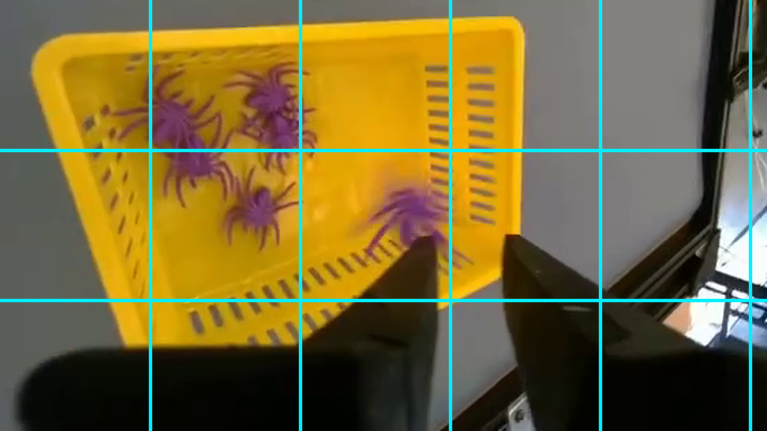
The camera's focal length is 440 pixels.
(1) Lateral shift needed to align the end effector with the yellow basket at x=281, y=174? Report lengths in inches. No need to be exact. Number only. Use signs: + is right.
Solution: -3
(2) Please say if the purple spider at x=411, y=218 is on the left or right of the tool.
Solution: left
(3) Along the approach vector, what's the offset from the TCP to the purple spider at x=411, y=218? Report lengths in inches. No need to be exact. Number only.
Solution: 4
